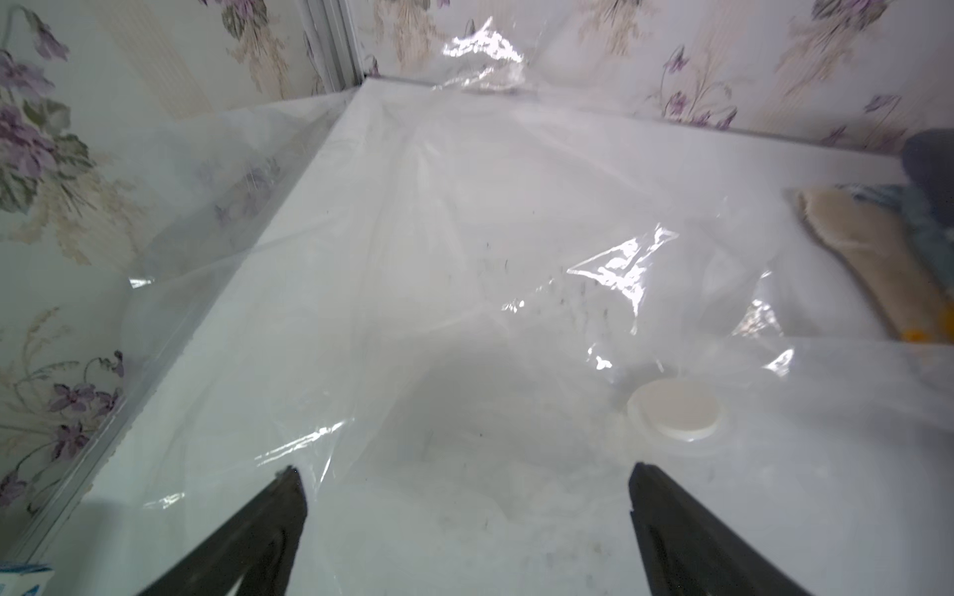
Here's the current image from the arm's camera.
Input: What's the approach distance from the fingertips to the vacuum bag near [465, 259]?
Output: 19.5 centimetres
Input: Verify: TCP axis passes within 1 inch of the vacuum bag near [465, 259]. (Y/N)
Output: Y
